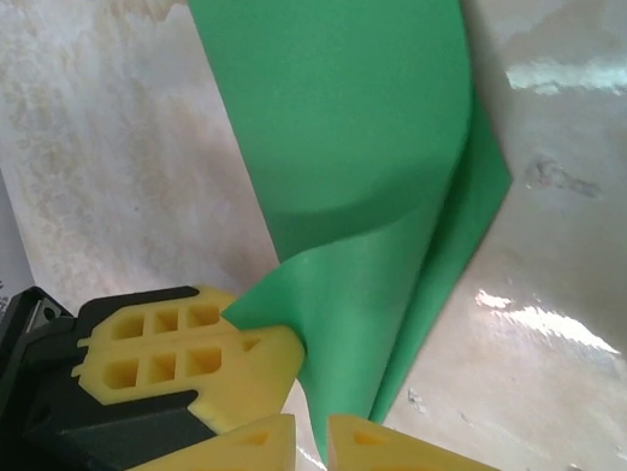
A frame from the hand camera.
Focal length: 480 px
[request] Does the paper at <345, 121> fall at a range of less than 0.075 metres from the camera? (yes/no)
[reply] No.
[request] Which is nearer to us in this shot, the surface at <453, 377> or the surface at <195, 28>?
[reply] The surface at <453, 377>.
[request] What's the z-distance of the surface at <3, 255> from the camera? I need it in m. A rough figure will do.
[reply] 0.61 metres.
[request] From the camera, how far is the surface at <580, 333>? I need it in m. A rough figure will do.
[reply] 0.10 metres.
[request] Give me the depth of the surface at <211, 264>. I need it in m. A rough figure will do.
[reply] 0.22 metres.
[request] Let me know the depth of the surface at <253, 45>. I need it in m. A rough figure will do.
[reply] 0.15 metres.
